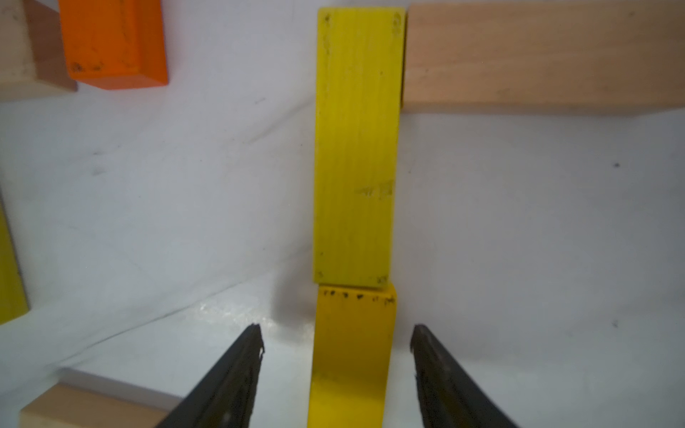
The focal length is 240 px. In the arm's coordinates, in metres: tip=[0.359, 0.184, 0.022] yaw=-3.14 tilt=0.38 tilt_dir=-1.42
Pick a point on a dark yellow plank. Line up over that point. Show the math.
Dark yellow plank: pixel (352, 356)
Spot straight below the gripper: (336, 342)
Offset right in the image ≈ 0.007 m
Offset up in the image ≈ -0.001 m
Image right, in the arm's axes = (cos(yaw), sin(yaw)) = (cos(-3.14), sin(-3.14)) = (-1.000, -0.002)
Image up, in the arm's axes = (-sin(yaw), cos(yaw)) = (0.002, -1.000)
Move = offset right × image right + offset up × image up = 0.007 × (-1.000, -0.002) + (-0.001) × (0.002, -1.000) = (-0.007, 0.001) m
Target = tip + move = (0.359, 0.184) + (-0.007, 0.001) = (0.352, 0.185) m
Distance to move = √((-0.007)² + 0.001²) = 0.007 m
Lined up to begin with (within 0.02 m)? 0.007 < 0.02, so yes
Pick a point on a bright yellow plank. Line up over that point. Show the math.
Bright yellow plank: pixel (355, 148)
Spot straight below the gripper: (336, 342)
Offset right in the image ≈ 0.007 m
Offset up in the image ≈ 0.070 m
Image right, in the arm's axes = (cos(yaw), sin(yaw)) = (cos(-3.14), sin(-3.14)) = (-1.000, -0.002)
Image up, in the arm's axes = (-sin(yaw), cos(yaw)) = (0.002, -1.000)
Move = offset right × image right + offset up × image up = 0.007 × (-1.000, -0.002) + 0.070 × (0.002, -1.000) = (-0.007, -0.070) m
Target = tip + move = (0.359, 0.184) + (-0.007, -0.070) = (0.352, 0.114) m
Distance to move = √((-0.007)² + (-0.070)²) = 0.070 m
Lined up to begin with (within 0.02 m)? 0.070 ≥ 0.02, so no
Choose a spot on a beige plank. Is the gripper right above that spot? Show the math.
Beige plank: pixel (537, 55)
Spot straight below the gripper: (336, 342)
Offset right in the image ≈ 0.064 m
Offset up in the image ≈ 0.097 m
Image right, in the arm's axes = (cos(yaw), sin(yaw)) = (cos(-3.14), sin(-3.14)) = (-1.000, -0.002)
Image up, in the arm's axes = (-sin(yaw), cos(yaw)) = (0.002, -1.000)
Move = offset right × image right + offset up × image up = 0.064 × (-1.000, -0.002) + 0.097 × (0.002, -1.000) = (-0.064, -0.097) m
Target = tip + move = (0.359, 0.184) + (-0.064, -0.097) = (0.295, 0.087) m
Distance to move = √((-0.064)² + (-0.097)²) = 0.116 m
Lined up (within 0.02 m)? 0.116 ≥ 0.02, so no
